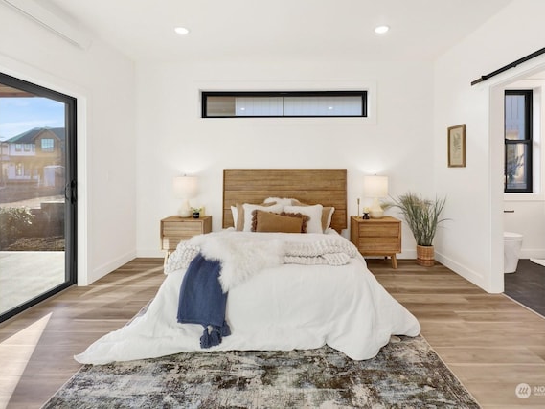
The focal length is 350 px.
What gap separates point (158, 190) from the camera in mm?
5067

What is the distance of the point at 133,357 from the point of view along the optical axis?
227 cm

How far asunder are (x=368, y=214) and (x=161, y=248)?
2711 mm

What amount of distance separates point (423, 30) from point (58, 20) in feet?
11.9

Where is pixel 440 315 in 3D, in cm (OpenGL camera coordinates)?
(142, -94, -294)

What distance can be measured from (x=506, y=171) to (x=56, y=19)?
577cm

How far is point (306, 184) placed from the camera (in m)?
4.88

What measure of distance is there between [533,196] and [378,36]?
10.3ft

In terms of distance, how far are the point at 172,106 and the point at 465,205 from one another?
4.02m

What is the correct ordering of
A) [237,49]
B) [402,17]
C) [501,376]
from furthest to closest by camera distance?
[237,49]
[402,17]
[501,376]

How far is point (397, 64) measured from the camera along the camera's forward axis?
15.8ft

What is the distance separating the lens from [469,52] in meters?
3.92

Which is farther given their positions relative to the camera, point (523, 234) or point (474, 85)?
point (523, 234)

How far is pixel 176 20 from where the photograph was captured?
11.9ft

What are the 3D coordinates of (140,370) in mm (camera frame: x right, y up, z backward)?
(-795, -1000, -2156)

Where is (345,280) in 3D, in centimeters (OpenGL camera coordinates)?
(51, -53, -247)

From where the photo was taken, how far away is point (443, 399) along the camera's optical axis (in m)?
1.82

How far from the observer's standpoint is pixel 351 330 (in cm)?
239

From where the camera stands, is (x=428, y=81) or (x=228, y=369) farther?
(x=428, y=81)

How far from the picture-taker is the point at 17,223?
3.13m

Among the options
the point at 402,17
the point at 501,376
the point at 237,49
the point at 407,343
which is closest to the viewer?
the point at 501,376

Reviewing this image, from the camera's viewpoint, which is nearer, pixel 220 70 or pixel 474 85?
pixel 474 85

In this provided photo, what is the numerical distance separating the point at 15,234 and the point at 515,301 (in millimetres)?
4572
